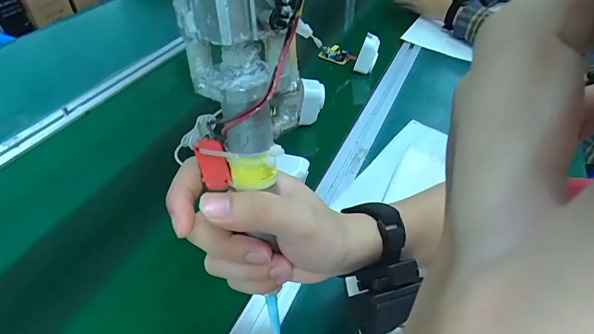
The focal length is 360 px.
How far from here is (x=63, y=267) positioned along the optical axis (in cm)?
44.1

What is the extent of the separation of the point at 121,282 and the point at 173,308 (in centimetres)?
7.3

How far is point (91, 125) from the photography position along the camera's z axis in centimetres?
59.3

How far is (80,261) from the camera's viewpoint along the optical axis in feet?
1.47

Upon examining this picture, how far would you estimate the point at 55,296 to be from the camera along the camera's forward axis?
435 mm

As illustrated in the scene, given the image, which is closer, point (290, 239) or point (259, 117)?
point (259, 117)

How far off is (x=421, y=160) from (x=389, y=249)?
252 millimetres

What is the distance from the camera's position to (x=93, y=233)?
0.45 m

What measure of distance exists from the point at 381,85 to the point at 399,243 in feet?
1.42

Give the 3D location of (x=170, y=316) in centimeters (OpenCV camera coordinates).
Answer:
(-16.3, 19.3, 46.6)

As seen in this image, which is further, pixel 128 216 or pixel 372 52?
pixel 372 52

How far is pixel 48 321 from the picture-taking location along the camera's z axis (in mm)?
425

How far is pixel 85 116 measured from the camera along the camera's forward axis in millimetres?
589

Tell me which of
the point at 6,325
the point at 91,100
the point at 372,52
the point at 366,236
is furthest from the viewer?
the point at 372,52

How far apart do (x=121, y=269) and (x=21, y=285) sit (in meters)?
0.11

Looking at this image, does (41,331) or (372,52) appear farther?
(372,52)

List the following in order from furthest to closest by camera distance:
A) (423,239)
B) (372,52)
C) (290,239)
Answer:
(372,52) → (423,239) → (290,239)

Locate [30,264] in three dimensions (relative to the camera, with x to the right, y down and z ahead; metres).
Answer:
(-0.316, 0.115, 0.430)

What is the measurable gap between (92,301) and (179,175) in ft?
1.12

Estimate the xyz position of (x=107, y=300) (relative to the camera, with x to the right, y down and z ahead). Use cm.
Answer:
(-23.7, 16.6, 45.3)

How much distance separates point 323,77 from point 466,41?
1.119 feet

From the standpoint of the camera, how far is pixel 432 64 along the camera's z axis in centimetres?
74.8

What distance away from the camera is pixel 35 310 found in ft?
1.39
